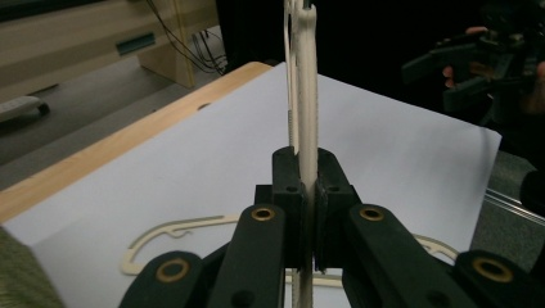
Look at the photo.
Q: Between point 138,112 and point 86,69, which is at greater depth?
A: Point 138,112, I'd say.
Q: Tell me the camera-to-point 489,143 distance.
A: It's roughly 19.1 inches from the lens.
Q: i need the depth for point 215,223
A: Close to 14.5 inches.
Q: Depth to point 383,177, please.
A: Its depth is about 16.9 inches.
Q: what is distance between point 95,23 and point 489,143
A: Close to 61.0 inches.
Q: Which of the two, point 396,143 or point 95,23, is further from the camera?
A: Point 95,23 sits farther back.
